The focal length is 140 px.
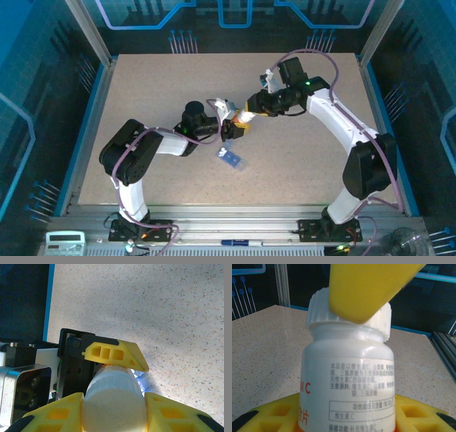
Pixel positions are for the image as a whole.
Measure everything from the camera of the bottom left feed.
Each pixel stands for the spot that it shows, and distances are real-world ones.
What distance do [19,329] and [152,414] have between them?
2.359 feet

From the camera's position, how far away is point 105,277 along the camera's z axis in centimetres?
36.0

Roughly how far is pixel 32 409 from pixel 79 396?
0.195 feet

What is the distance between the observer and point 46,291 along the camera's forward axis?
64.0 centimetres

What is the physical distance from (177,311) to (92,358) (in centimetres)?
18.8

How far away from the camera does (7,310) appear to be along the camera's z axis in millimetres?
564

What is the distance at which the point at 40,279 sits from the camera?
0.607m

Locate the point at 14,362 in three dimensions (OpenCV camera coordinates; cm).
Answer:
(-7.6, 1.0, 10.5)

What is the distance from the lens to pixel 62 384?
0.497 feet

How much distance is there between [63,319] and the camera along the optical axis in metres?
0.527

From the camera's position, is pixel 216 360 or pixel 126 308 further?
pixel 126 308

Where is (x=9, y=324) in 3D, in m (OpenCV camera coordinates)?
(-0.445, -0.107, 0.584)

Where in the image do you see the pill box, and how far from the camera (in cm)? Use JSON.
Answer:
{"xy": [142, 381], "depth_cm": 28.9}

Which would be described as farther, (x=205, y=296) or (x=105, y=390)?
(x=205, y=296)

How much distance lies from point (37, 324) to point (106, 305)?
46.2 centimetres

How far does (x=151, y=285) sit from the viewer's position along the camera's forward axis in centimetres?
27.2

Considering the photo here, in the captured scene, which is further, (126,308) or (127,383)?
(126,308)

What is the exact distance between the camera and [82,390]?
17.1 centimetres
